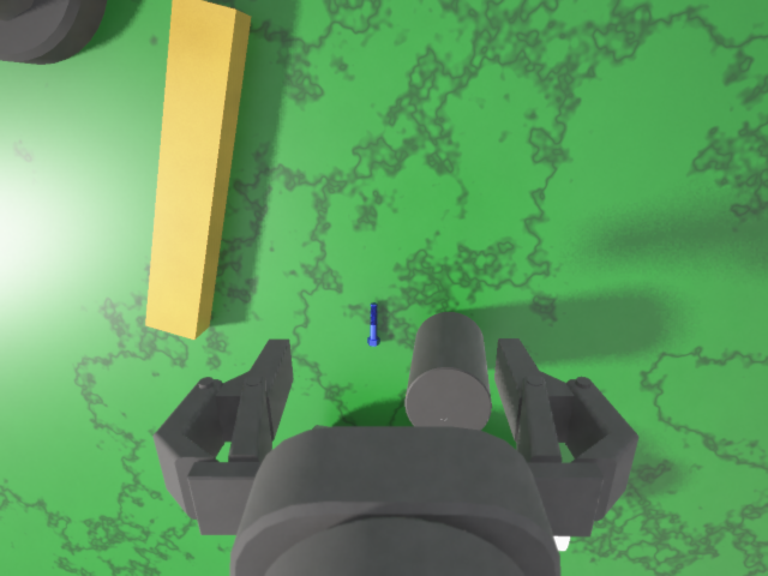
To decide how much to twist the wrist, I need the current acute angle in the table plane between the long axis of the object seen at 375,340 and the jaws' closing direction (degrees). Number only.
89
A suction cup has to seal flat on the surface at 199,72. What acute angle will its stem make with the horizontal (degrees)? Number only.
90
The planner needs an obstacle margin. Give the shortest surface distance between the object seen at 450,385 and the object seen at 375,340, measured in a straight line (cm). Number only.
1.9
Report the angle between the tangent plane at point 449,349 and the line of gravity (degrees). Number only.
0
